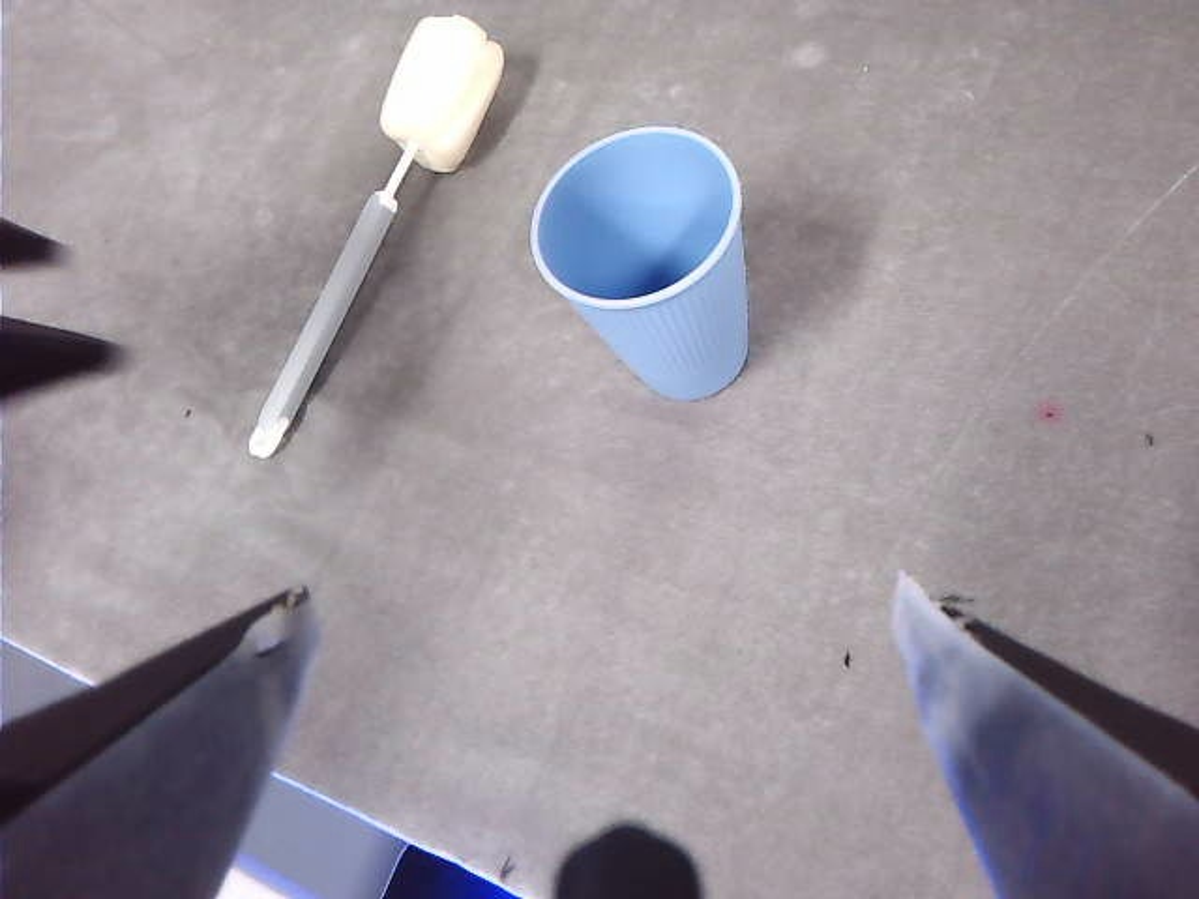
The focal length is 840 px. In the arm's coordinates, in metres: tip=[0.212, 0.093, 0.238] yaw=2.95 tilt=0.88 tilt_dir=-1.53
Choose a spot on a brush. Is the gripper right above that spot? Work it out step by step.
Brush: pixel (366, 233)
Spot straight below the gripper: (763, 777)
Error right in the image ≈ -0.200 m
Error up in the image ≈ 0.288 m
Image right, in the arm's axes = (cos(yaw), sin(yaw)) = (cos(2.95), sin(2.95)) = (-0.982, 0.190)
Image up, in the arm's axes = (-sin(yaw), cos(yaw)) = (-0.190, -0.982)
Move = error right × image right + error up × image up = -0.200 × (-0.982, 0.190) + 0.288 × (-0.190, -0.982) = (0.142, -0.321) m
New position = tip + move = (0.212, 0.093) + (0.142, -0.321) = (0.354, -0.228) m
Distance to move = √(0.142² + (-0.321)²) = 0.351 m
Lined up (within 0.02 m)? 0.351 ≥ 0.02, so no
